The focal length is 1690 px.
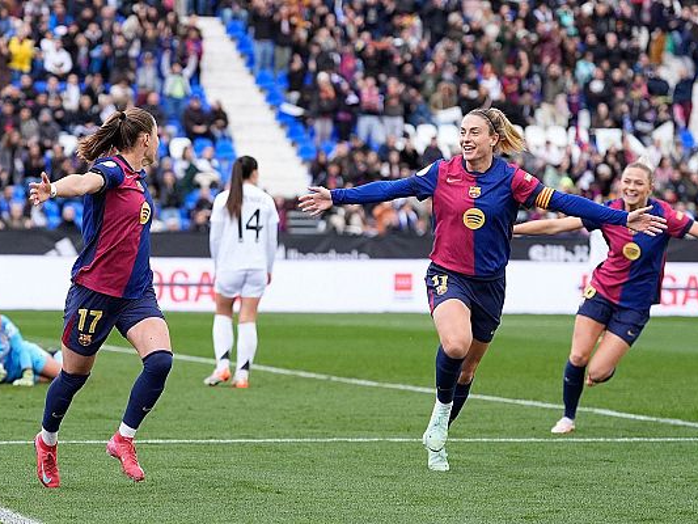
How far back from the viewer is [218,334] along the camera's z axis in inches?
672

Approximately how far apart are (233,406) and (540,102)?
27.8 meters

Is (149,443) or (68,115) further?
(68,115)

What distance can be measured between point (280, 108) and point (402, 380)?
22.2m

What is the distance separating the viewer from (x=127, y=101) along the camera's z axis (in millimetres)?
35074

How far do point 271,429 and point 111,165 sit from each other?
402 cm

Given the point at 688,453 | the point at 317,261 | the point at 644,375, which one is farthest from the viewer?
the point at 317,261

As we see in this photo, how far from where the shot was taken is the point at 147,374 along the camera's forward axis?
9503 millimetres

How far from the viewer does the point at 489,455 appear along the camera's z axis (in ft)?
36.8

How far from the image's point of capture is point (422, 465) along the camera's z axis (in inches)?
416

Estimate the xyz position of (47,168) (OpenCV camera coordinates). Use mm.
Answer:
(-5962, -1853, 33381)

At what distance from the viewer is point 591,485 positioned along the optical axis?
9717 millimetres

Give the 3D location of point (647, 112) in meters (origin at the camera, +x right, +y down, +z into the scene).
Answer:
(7.34, -3.69, 41.53)

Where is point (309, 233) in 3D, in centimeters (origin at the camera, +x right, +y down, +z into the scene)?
(-73, -52, 3134)

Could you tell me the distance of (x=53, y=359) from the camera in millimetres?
16816

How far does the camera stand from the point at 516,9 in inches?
1749

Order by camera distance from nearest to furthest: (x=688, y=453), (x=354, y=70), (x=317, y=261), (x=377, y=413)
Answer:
(x=688, y=453)
(x=377, y=413)
(x=317, y=261)
(x=354, y=70)

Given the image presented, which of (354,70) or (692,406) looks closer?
(692,406)

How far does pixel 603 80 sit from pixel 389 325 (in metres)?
15.9

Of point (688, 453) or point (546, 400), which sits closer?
point (688, 453)

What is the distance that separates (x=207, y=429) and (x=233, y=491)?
348cm

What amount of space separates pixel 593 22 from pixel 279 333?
21428 millimetres

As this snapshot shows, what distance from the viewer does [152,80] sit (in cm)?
3689
